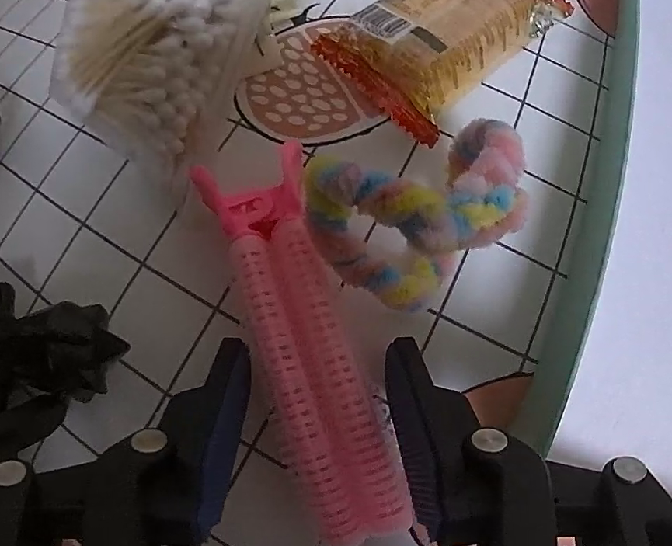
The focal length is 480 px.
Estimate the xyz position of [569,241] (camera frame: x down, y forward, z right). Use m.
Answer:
(-0.009, 0.152, 0.081)

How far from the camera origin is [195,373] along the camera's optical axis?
5.48 inches

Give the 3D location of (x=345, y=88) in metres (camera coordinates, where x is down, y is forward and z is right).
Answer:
(-0.068, 0.169, 0.004)

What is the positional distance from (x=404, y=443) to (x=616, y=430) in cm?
8.1

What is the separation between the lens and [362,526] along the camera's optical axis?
0.356 ft

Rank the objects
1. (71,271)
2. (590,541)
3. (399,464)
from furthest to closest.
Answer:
(71,271), (399,464), (590,541)

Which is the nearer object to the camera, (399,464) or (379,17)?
(399,464)

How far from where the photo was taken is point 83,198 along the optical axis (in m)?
0.155

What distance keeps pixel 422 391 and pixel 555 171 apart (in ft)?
0.351

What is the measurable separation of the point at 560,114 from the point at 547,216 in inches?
1.81

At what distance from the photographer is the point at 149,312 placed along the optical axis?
14.4 cm

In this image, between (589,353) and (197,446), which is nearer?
(197,446)

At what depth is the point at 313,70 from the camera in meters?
0.172

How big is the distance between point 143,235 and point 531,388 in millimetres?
135

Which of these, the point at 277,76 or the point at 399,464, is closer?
the point at 399,464

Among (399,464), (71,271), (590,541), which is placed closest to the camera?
(590,541)

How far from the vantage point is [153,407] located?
13.4cm

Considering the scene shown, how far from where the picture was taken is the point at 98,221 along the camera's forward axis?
0.153m

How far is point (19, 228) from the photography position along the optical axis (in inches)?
5.92

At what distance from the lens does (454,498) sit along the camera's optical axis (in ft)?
0.242

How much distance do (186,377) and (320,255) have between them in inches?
2.24

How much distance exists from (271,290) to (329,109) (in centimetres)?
7.8

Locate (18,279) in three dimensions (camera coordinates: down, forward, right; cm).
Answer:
(0.6, 14.5, -11.4)
